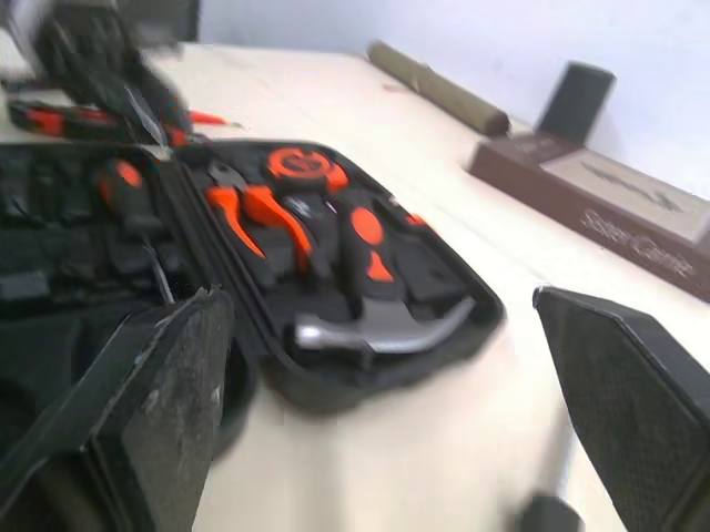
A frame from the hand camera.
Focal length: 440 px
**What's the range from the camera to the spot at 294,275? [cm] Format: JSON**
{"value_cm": 25}

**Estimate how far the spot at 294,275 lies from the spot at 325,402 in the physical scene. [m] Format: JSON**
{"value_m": 0.09}

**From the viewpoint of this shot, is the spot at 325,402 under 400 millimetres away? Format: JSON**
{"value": true}

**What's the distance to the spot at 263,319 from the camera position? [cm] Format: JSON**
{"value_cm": 20}

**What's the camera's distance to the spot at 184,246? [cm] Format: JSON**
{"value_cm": 23}

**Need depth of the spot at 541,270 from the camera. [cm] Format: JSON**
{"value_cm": 34}

